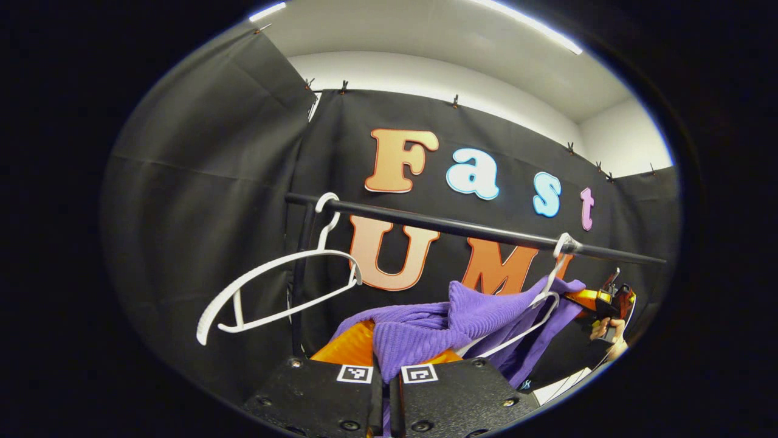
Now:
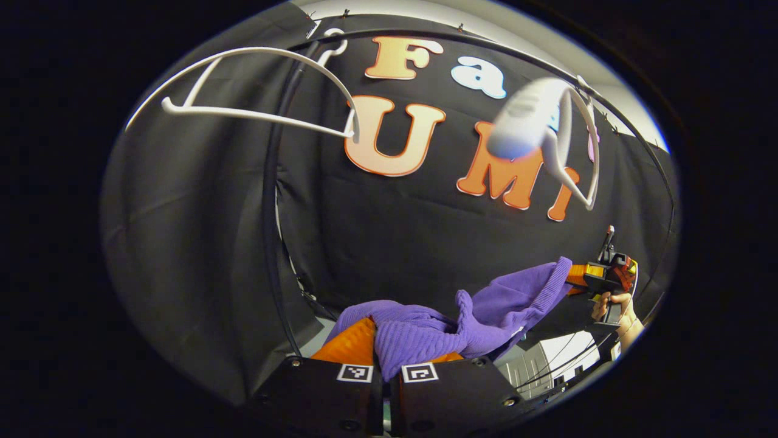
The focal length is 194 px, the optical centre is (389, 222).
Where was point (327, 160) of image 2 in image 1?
[333, 271]
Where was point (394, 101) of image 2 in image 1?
[392, 220]
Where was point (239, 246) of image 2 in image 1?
[255, 335]
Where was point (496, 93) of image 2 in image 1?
[488, 193]
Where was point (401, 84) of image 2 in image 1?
[398, 196]
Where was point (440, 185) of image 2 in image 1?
[436, 293]
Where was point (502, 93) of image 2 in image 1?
[494, 192]
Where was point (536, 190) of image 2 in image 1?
[528, 282]
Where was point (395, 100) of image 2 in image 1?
[393, 218]
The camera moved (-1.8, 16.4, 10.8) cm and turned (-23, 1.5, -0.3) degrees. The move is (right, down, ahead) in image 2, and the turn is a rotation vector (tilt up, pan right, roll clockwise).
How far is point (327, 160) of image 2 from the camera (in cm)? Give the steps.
Same point in image 1: (333, 271)
Lens distortion: too large to triangulate
Estimated depth ≈ 62.9 cm
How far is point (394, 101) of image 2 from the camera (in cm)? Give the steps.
Same point in image 1: (392, 220)
Lens distortion: too large to triangulate
Estimated depth ≈ 52.2 cm
